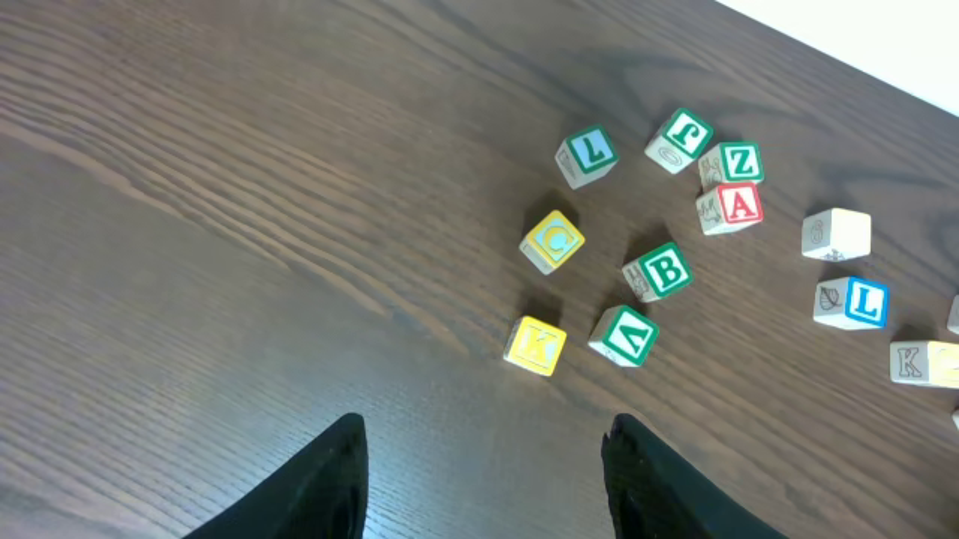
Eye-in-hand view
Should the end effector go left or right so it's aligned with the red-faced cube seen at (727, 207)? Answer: Right, that's it.
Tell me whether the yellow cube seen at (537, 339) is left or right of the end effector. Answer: Right, judging by the image.
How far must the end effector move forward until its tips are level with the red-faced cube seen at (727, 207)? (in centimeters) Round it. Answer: That'd be 25cm.
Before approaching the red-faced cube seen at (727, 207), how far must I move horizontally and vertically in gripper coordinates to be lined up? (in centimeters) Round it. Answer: Shift 17cm right and 4cm down.
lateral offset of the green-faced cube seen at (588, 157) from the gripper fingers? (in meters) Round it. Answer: My estimate is 0.07m right.
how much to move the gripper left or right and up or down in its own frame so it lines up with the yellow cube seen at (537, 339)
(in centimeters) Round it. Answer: You'd move 3cm right and 10cm down.
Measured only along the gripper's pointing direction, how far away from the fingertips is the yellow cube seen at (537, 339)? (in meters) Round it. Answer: Estimated 0.19m.
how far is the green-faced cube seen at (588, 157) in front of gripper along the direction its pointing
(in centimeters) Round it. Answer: Estimated 26cm.
